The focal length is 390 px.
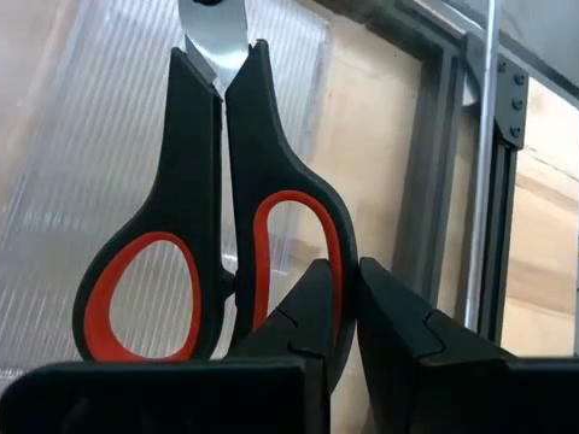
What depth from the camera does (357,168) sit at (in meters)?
0.220

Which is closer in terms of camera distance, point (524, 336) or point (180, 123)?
point (180, 123)

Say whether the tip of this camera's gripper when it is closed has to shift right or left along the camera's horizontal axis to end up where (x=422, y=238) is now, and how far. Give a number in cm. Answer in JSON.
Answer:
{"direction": "right", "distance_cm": 6.0}

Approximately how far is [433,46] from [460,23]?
2.3cm

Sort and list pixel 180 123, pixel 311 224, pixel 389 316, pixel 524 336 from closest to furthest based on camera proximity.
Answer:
1. pixel 389 316
2. pixel 180 123
3. pixel 311 224
4. pixel 524 336

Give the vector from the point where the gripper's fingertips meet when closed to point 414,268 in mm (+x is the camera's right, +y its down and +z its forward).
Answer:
(53, 12, 110)

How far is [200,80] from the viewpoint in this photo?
9.1cm

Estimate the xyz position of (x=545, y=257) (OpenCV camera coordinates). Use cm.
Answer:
(19.2, 3.0, 28.0)

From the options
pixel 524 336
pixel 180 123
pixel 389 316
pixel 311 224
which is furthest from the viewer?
pixel 524 336

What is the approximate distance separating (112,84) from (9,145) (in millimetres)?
46

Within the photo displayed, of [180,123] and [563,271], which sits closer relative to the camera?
[180,123]

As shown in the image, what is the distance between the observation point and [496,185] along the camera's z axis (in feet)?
0.799

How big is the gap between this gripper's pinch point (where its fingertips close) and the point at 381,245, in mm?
118

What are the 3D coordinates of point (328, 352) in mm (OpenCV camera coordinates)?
(6, 21, 62)

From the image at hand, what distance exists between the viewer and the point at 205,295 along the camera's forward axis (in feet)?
0.330

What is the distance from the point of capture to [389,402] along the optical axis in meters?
0.073

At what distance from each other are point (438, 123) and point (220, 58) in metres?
0.179

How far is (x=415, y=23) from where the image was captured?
23.2 cm

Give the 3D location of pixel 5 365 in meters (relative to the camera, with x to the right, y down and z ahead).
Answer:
(-0.102, 0.053, 0.147)

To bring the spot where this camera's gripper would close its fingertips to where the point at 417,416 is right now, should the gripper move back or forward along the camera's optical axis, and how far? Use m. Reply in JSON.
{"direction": "back", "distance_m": 0.049}

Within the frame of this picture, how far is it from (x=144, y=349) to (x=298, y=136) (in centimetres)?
12.3

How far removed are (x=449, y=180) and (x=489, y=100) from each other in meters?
0.064

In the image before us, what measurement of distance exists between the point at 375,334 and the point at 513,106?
24.2 centimetres

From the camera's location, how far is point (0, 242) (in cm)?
15.0

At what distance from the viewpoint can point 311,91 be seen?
21.3 cm

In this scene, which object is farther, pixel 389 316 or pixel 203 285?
pixel 203 285

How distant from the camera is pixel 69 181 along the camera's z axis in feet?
0.527
